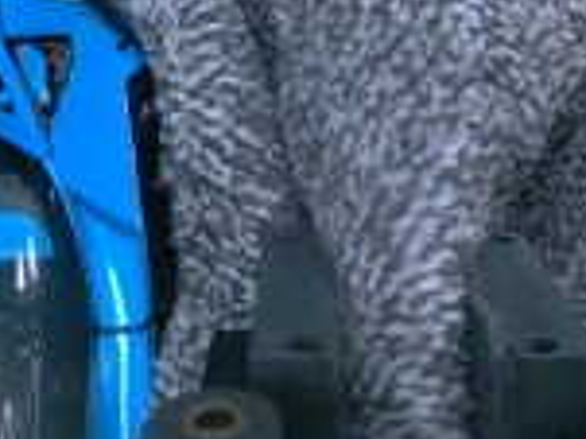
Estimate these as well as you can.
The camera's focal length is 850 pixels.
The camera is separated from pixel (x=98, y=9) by 122 mm.
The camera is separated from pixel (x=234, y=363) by 74 mm.
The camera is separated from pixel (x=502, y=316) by 68 mm.
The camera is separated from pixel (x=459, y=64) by 79 mm.
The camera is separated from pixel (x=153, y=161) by 110 mm.
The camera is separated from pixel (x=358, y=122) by 80 mm.
